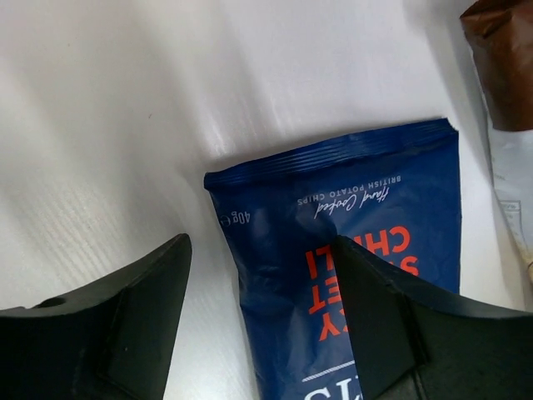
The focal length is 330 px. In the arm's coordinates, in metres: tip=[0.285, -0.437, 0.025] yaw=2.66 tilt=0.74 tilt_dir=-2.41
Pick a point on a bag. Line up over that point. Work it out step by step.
Bag: pixel (380, 187)
Spot straight below the gripper: (263, 245)
Error right in the picture ≈ 0.056 m
Error up in the picture ≈ 0.026 m
Picture right, in the arm's axes = (cos(yaw), sin(yaw)) = (cos(2.66), sin(2.66)) = (-0.886, 0.463)
Picture up, in the arm's axes = (-sin(yaw), cos(yaw)) = (-0.463, -0.886)
Move = error right × picture right + error up × picture up = 0.056 × (-0.886, 0.463) + 0.026 × (-0.463, -0.886) = (-0.062, 0.003) m
Goal = tip + move = (0.285, -0.437) + (-0.062, 0.003) = (0.223, -0.434) m
Distance to move = √((-0.062)² + 0.003²) = 0.062 m
Lined up to begin with (within 0.02 m)? 0.062 ≥ 0.02, so no
